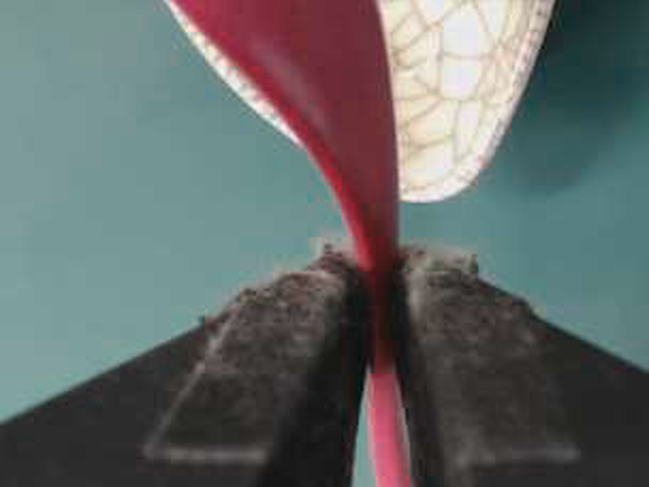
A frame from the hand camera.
[request] depth from camera for the spot at pixel x=37, y=244
Reply in plain English.
[reply] The spot at pixel x=37, y=244 sits about 24.1 centimeters away.
[request] From the camera, how far is the spot at pixel x=607, y=71? Reply in plain English.
[reply] Close to 22.0 centimeters.
[request] how far away is the spot at pixel x=60, y=359 from the camera in this shot
Reply in plain English.
[reply] About 24.4 centimeters.
[request] I'd like the distance from the camera to the spot at pixel x=182, y=48. Reply in plain English.
[reply] Depth: 23.1 centimeters.
[request] Does the gap between the lens and the spot at pixel x=560, y=58 exceed 10 centimeters? Answer yes or no.
[reply] yes
